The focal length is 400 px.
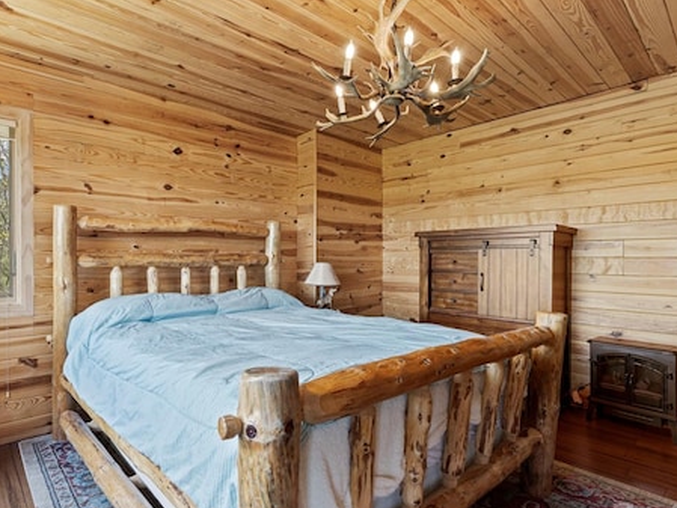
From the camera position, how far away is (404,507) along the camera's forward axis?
1.38 meters

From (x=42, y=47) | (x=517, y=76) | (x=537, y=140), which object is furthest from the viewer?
(x=537, y=140)

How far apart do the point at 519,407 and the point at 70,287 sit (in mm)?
2671

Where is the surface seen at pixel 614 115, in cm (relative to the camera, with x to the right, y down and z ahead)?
(212, -108, 352)

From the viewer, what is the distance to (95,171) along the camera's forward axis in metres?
2.76

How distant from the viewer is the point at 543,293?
328 centimetres

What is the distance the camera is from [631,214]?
3411mm

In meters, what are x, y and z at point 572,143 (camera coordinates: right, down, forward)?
(1.91, -0.91, 3.70)

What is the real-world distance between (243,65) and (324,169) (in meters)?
1.55

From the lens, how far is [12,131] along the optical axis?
243 cm

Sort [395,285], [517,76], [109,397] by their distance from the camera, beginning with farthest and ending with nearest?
1. [395,285]
2. [517,76]
3. [109,397]

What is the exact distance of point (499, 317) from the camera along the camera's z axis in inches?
139

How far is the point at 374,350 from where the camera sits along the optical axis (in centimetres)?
173

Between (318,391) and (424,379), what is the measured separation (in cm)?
43

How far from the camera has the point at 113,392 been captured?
1689 mm

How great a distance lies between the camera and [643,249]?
3352 mm

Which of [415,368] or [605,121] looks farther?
[605,121]

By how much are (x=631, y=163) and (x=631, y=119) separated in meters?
0.34

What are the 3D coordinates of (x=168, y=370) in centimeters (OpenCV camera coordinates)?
(-65, 44, 144)

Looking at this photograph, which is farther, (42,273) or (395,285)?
(395,285)

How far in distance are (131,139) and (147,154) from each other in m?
0.15

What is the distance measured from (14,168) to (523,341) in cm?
314

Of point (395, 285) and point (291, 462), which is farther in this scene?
point (395, 285)
